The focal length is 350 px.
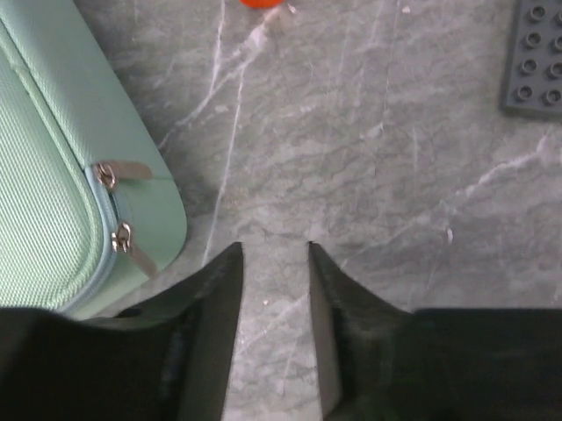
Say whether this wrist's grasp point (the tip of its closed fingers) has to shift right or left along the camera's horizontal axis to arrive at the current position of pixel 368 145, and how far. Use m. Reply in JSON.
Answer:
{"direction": "right", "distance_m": 0.059}

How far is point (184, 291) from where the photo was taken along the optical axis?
0.298 feet

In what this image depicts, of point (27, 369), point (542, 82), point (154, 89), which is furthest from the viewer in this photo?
point (154, 89)

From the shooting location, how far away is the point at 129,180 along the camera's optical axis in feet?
0.549

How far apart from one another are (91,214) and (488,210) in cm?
22.8

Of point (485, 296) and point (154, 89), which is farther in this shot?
point (154, 89)

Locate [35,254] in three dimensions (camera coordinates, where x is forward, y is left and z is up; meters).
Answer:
(0.144, 0.107, -0.020)

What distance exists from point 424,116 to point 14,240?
0.769ft

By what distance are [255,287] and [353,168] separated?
0.340 feet

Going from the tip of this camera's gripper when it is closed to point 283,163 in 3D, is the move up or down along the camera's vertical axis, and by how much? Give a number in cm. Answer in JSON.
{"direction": "up", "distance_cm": 4.9}

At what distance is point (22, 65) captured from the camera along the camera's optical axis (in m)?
0.155

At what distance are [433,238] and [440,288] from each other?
3.3cm

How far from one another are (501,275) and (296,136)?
6.39 inches

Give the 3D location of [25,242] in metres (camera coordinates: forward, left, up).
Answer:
(0.144, 0.111, -0.014)

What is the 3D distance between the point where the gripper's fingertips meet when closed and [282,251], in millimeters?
85

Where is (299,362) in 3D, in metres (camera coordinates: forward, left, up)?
(0.231, -0.007, -0.103)

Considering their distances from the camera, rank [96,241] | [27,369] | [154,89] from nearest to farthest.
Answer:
[27,369]
[96,241]
[154,89]

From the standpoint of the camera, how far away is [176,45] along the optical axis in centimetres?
24.3

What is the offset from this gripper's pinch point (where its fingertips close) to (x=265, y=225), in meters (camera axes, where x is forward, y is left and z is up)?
(0.085, 0.010, 0.007)

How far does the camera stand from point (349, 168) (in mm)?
231

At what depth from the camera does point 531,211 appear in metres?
0.221

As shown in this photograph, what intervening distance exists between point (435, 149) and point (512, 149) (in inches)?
1.94

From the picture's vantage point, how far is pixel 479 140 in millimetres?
224

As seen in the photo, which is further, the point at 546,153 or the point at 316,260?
the point at 546,153

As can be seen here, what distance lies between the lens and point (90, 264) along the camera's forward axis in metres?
0.147

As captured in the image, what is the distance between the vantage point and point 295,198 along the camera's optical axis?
0.233 m

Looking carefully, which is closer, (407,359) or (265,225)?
(407,359)
